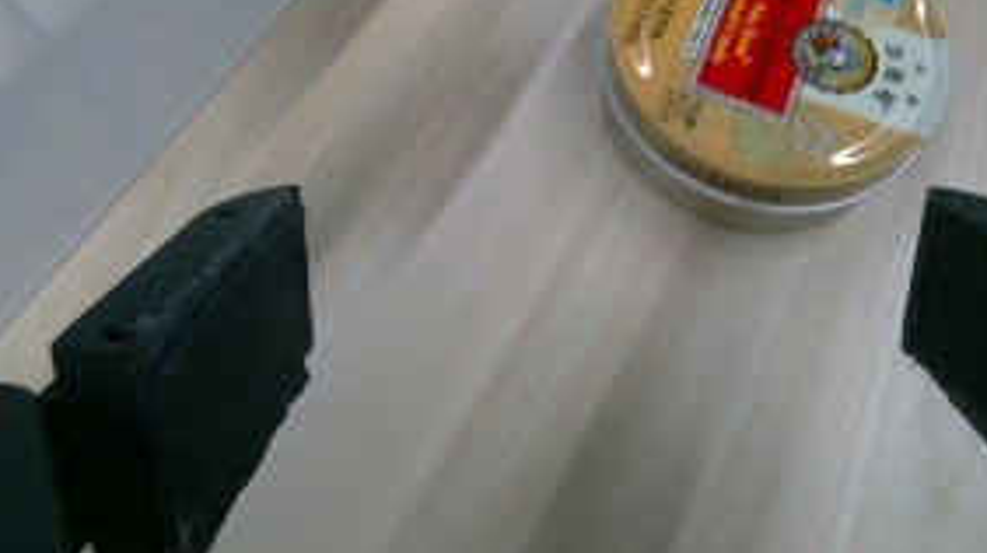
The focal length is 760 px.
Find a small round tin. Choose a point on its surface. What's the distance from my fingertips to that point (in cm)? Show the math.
Where the fingertips would meet: at (607, 229), depth ≈ 11.4 cm
Small round tin: at (771, 68), depth ≈ 15.1 cm
Forward = object depth - fingertip depth = 15.1 - 11.4 = 3.7 cm
Right of the fingertips ≈ 3.6 cm
Down from the fingertips ≈ -3.0 cm
Total distance = sqrt(forward^2 + right^2 + down^2) = sqrt(3.7^2 + 3.6^2 + (-3.0)^2) = 6.0 cm
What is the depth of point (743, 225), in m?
0.159
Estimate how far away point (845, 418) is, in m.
0.146
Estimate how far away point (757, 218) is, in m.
0.154
